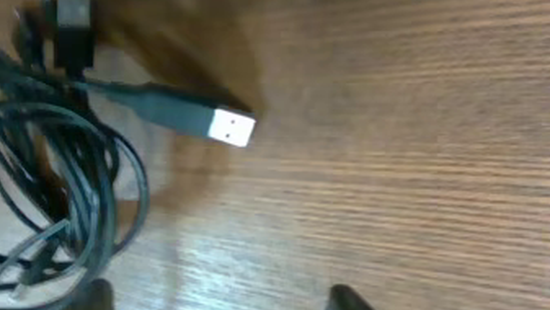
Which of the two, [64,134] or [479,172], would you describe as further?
[64,134]

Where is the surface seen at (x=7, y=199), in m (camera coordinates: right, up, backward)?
(-0.141, -0.024, -0.268)

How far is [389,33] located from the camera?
0.156 metres

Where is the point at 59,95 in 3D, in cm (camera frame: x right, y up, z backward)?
(-8.0, 2.2, -18.8)

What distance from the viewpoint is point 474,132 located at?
0.153 meters

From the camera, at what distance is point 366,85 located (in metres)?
0.164

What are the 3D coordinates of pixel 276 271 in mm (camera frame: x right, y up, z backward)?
(0, -43, -202)

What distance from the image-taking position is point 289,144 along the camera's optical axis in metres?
0.183

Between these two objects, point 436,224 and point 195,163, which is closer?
point 436,224

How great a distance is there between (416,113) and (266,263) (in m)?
0.082

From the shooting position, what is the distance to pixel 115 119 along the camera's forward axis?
0.224 metres

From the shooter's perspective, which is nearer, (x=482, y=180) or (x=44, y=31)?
(x=482, y=180)

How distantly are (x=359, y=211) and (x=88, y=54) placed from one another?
0.123m

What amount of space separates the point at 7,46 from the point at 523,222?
23.4cm

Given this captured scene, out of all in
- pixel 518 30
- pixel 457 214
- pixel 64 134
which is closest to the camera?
pixel 518 30

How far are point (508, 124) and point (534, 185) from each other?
1.7 centimetres

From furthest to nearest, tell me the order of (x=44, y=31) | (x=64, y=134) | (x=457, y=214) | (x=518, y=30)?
(x=44, y=31), (x=64, y=134), (x=457, y=214), (x=518, y=30)

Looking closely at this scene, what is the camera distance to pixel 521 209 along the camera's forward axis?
0.152 metres

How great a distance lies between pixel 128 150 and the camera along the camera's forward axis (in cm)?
21.2

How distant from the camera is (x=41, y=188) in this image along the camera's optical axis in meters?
0.242

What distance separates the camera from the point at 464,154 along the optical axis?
156 mm

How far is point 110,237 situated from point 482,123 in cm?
13.4

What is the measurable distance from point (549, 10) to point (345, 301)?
0.095 metres
